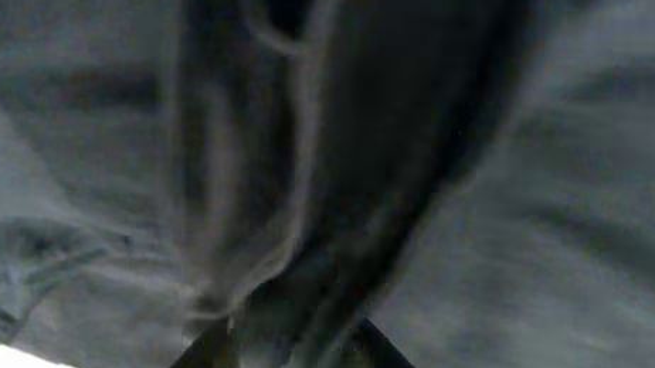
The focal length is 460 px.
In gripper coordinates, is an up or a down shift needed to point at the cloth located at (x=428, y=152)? Move up.
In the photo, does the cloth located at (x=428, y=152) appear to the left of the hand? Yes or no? no
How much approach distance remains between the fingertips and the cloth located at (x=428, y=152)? Looks like 0.9 cm.
